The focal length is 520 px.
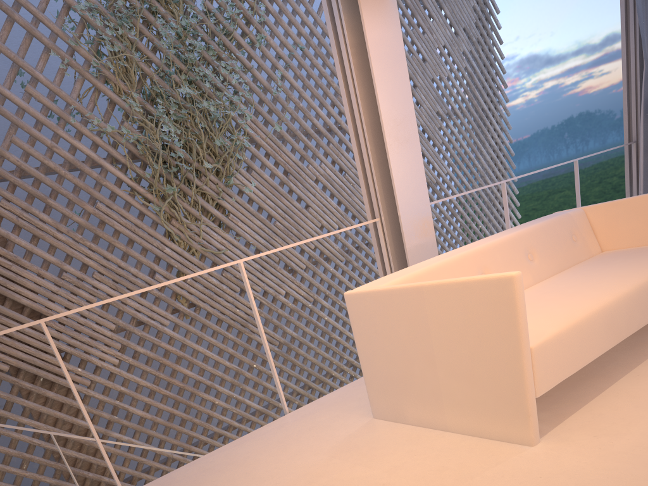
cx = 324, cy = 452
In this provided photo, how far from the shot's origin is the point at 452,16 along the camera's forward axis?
4.13 metres

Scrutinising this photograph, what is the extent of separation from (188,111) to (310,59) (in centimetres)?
105

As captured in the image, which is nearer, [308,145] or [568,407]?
[568,407]

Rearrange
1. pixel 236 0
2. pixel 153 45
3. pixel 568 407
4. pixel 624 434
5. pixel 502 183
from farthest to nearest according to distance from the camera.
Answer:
pixel 236 0
pixel 153 45
pixel 502 183
pixel 568 407
pixel 624 434

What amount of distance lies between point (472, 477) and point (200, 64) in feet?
9.62

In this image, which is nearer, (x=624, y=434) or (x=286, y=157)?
(x=624, y=434)

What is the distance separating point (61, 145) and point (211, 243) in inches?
65.7

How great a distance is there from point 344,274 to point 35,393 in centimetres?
222

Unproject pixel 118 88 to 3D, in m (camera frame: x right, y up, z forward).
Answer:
(-1.01, 1.78, 2.55)

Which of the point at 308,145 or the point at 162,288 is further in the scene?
the point at 308,145

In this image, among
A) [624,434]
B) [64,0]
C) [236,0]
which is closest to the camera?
[624,434]

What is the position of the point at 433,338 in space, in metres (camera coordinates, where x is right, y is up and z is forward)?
(0.24, 0.25, 1.15)

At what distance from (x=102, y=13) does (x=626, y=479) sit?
3.06 meters

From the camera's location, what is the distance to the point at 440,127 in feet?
13.8

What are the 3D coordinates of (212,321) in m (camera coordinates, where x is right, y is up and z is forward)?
(-0.97, 1.13, 4.52)

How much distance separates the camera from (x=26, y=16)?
11.2 feet

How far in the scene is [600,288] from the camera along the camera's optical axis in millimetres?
1229

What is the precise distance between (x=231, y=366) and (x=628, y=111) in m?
2.49

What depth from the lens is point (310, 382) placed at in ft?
11.8

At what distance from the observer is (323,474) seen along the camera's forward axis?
1.21m

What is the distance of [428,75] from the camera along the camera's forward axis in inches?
159

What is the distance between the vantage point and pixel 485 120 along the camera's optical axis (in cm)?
460

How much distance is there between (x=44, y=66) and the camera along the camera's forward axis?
2.37 meters
